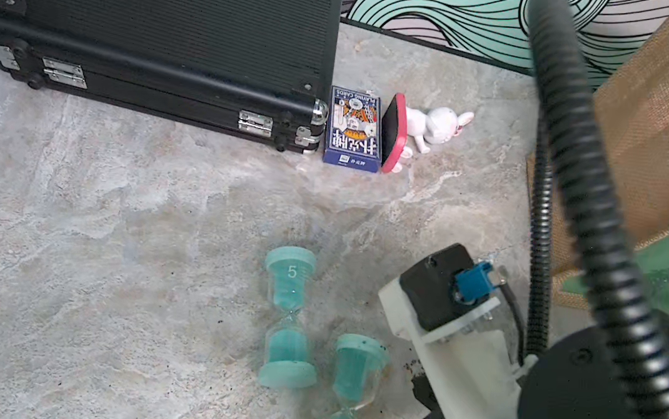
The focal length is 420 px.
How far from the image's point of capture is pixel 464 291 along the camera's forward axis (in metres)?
0.201

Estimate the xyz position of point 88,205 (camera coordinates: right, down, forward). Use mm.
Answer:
(-210, -1, 363)

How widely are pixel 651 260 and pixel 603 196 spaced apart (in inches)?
15.05

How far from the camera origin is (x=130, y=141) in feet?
1.327

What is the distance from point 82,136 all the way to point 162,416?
0.819 feet

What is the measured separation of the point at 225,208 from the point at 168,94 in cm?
10.9

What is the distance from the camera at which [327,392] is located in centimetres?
33.2

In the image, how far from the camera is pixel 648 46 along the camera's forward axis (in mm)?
389

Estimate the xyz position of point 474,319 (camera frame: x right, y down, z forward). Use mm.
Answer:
(68, 51, 199)

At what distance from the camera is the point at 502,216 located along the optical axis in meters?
0.471

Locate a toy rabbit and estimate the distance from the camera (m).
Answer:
[439, 128], 0.469 m

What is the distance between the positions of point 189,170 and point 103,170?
0.238 feet

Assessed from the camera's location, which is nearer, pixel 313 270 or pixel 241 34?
pixel 313 270

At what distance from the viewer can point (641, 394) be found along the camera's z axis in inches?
2.79

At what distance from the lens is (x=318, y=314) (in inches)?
14.29

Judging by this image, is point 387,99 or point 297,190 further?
point 387,99

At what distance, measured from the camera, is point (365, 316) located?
372 mm
